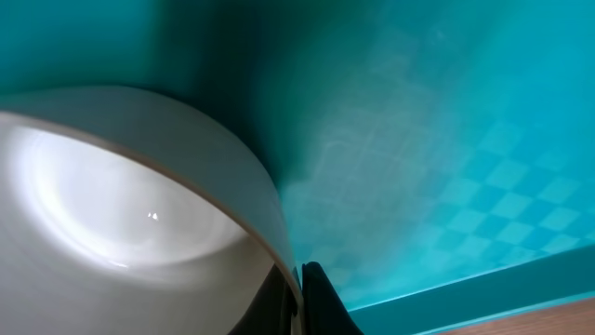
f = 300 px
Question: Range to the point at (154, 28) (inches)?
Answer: approximately 3.3 in

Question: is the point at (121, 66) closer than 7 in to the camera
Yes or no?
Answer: yes

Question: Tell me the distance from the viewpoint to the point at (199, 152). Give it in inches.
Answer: approximately 3.0 in

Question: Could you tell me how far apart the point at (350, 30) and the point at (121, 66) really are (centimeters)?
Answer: approximately 6.8 cm

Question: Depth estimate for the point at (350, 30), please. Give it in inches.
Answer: approximately 3.3 in

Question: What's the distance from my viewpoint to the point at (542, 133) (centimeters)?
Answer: approximately 10.1 cm

